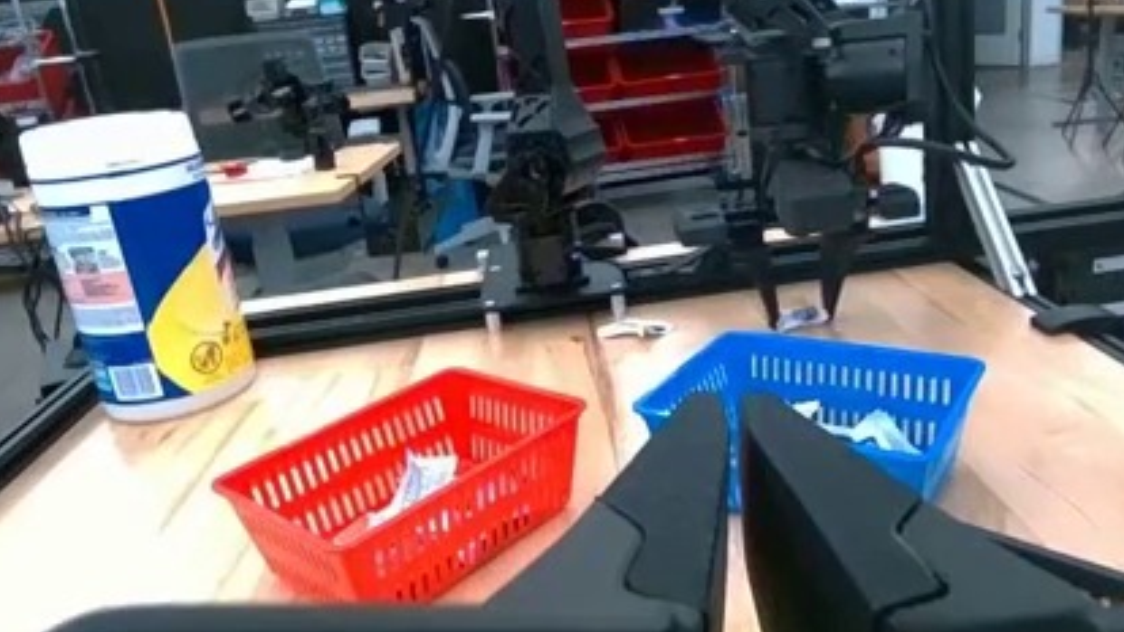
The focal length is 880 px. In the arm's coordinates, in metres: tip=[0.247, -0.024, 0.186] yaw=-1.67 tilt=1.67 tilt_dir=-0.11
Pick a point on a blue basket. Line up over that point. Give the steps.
Blue basket: pixel (862, 381)
Spot straight below the gripper: below the picture
Gap right in the picture: about 0.091 m
Gap up in the picture: about 0.357 m
Picture right, in the arm's axes = (cos(yaw), sin(yaw)) = (cos(-1.67), sin(-1.67)) = (-0.099, -0.995)
Picture up, in the arm's axes = (-sin(yaw), cos(yaw)) = (0.995, -0.099)
Move = gap right * picture right + gap up * picture up = 0.091 * (-0.099, -0.995) + 0.357 * (0.995, -0.099) = (0.346, -0.126) m
Target = tip + move = (0.247, -0.024) + (0.346, -0.126) = (0.593, -0.150) m
Length of the move = sqrt(0.346^2 + (-0.126)^2) = 0.368 m
Lined up before moving (within 0.02 m)? 0.368 >= 0.02, so no
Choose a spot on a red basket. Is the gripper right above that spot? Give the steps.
Red basket: pixel (302, 492)
Spot straight below the gripper: below the picture
Gap right in the picture: about -0.201 m
Gap up in the picture: about 0.297 m
Picture right, in the arm's axes = (cos(yaw), sin(yaw)) = (cos(-1.67), sin(-1.67)) = (-0.099, -0.995)
Picture up, in the arm's axes = (-sin(yaw), cos(yaw)) = (0.995, -0.099)
Move = gap right * picture right + gap up * picture up = -0.201 * (-0.099, -0.995) + 0.297 * (0.995, -0.099) = (0.315, 0.171) m
Target = tip + move = (0.247, -0.024) + (0.315, 0.171) = (0.562, 0.147) m
Length of the move = sqrt(0.315^2 + 0.171^2) = 0.358 m
Lined up (within 0.02 m)? 0.358 >= 0.02, so no
